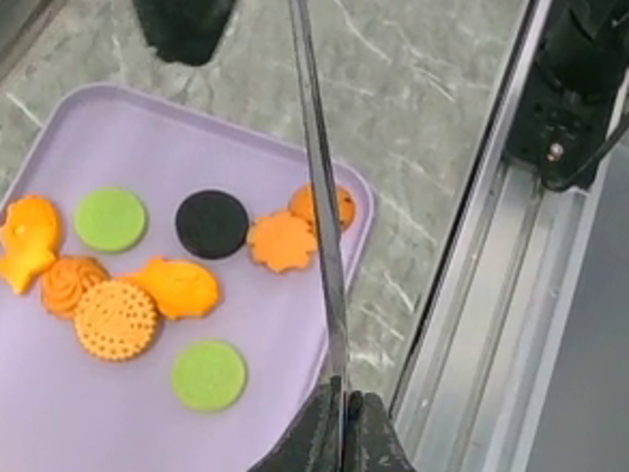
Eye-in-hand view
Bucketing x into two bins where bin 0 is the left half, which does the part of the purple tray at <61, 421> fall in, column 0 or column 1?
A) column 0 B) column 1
A) column 0
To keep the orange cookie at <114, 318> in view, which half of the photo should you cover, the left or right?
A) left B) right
B) right
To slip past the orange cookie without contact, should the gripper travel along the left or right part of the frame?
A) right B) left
A) right
